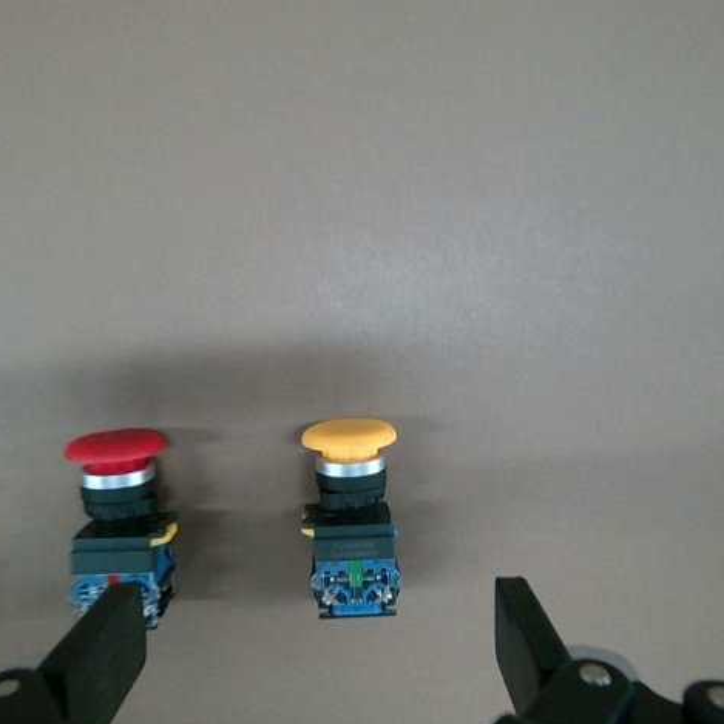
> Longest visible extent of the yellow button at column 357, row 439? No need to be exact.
Maybe 38 millimeters.
